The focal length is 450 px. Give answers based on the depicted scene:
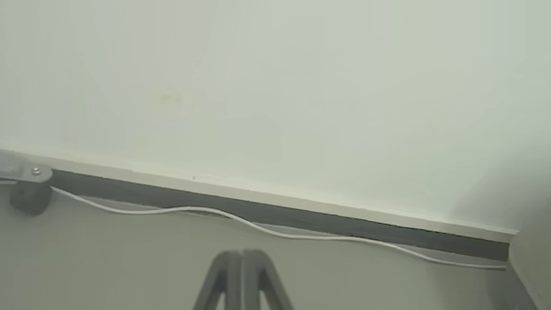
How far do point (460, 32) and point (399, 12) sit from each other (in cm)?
9.3

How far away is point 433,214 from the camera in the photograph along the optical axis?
0.841 m

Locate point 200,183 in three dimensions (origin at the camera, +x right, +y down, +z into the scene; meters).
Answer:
(-0.128, 0.050, 0.777)

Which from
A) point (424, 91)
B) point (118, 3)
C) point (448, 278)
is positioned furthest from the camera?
point (448, 278)

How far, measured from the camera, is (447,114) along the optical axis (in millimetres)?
727

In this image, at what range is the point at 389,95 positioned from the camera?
70.6cm

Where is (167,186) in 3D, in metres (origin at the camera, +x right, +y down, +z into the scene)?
(-0.185, 0.054, 0.772)

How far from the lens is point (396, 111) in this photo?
2.363ft

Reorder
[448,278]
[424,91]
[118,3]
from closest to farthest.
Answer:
[118,3]
[424,91]
[448,278]

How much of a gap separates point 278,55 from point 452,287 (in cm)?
50.9

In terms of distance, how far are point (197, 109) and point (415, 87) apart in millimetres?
329

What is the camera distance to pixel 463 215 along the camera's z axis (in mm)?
846

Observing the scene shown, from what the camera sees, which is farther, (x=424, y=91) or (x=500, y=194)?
(x=500, y=194)

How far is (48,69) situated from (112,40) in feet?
0.364

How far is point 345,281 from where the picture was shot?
74.5 centimetres

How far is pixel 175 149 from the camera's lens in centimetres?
75.0

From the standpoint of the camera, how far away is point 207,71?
676 mm

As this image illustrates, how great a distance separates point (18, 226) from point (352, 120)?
0.553 metres

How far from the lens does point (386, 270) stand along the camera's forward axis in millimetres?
793

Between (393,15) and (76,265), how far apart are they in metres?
0.574

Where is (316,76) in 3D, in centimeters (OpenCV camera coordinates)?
(6.0, -11.2, 68.6)

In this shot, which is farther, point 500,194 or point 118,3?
point 500,194

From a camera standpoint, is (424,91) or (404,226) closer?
(424,91)
